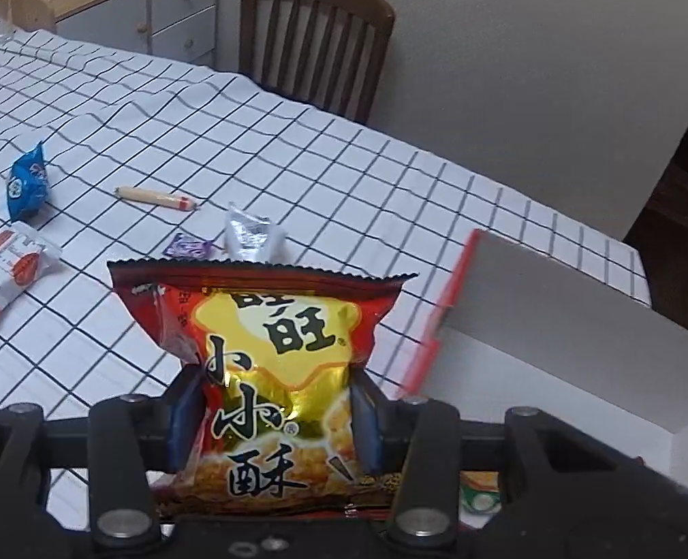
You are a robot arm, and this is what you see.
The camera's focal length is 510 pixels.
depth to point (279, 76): 1.32 m
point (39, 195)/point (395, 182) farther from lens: Point (395, 182)
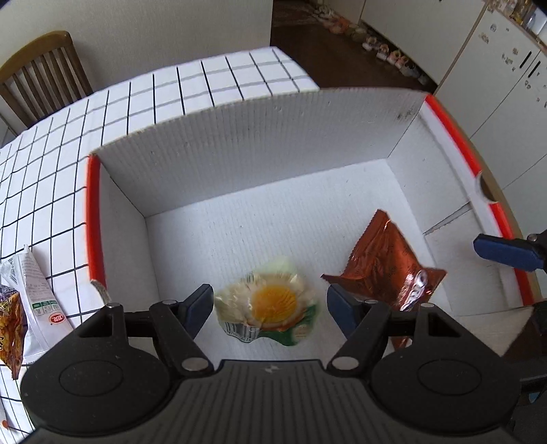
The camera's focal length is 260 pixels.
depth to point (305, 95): 0.16 m
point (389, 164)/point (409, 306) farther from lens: Point (389, 164)
